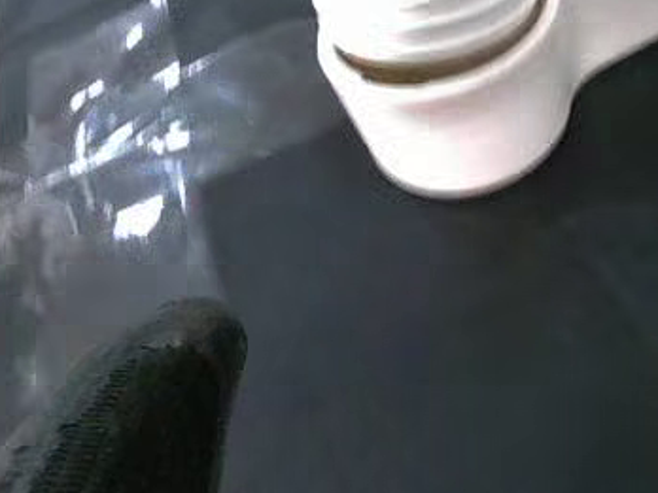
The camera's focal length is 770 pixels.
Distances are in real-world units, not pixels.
<question>How far is the point at <210, 435> located from the point at <486, 33>?</question>
<answer>11.2 cm</answer>
<question>How far is the point at <566, 6> located from the point at <231, 167>?</question>
<answer>11.0 cm</answer>
<question>How far is the point at <46, 418> located from the point at <190, 454>?</question>
<answer>1.5 cm</answer>
<question>What's the camera's distance to the point at <231, 167>?</question>
<answer>23.6 cm</answer>
<question>Depth reading at the point at <210, 435>?</question>
<answer>8.9 cm</answer>
